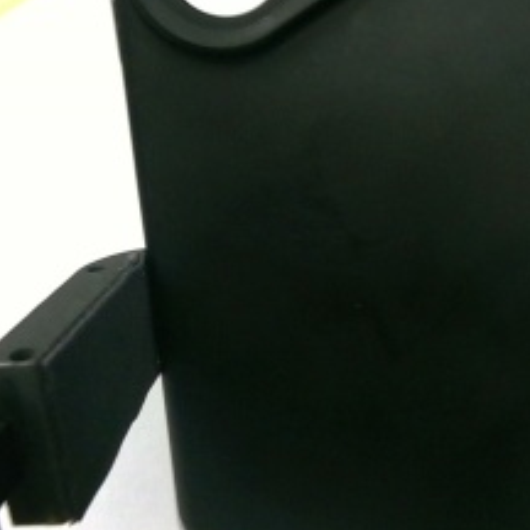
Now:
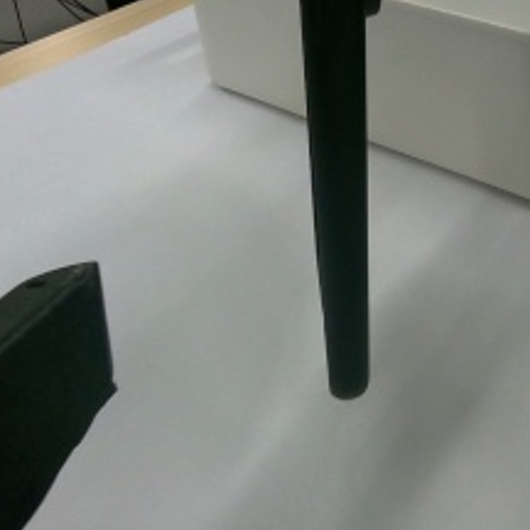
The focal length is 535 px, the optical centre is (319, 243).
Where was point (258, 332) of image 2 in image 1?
hidden
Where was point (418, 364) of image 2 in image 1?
hidden
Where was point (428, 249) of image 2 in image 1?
hidden
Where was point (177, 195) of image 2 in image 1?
hidden
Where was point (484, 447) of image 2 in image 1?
hidden
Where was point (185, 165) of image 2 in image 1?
hidden
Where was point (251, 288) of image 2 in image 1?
hidden
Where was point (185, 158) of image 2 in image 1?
hidden
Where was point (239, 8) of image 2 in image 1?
out of view
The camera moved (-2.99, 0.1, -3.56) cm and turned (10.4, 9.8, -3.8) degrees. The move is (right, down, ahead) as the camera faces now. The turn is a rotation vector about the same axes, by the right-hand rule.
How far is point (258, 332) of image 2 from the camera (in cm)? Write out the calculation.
Match in image 1: hidden, so can't triangulate
Depth ≈ 23.9 cm
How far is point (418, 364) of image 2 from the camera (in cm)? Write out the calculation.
Match in image 1: hidden, so can't triangulate
Depth ≈ 22.9 cm
